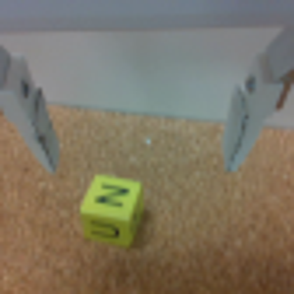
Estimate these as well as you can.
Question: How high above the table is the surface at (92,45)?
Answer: 64 mm.

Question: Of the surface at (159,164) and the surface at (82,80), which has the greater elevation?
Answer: The surface at (82,80).

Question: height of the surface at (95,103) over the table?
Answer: 0 mm.

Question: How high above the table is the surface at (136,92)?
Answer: 20 mm.

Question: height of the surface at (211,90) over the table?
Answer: 30 mm.

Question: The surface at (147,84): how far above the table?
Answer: 30 mm.

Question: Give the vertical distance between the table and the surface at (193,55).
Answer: 63 mm.

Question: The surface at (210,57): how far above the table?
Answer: 62 mm.

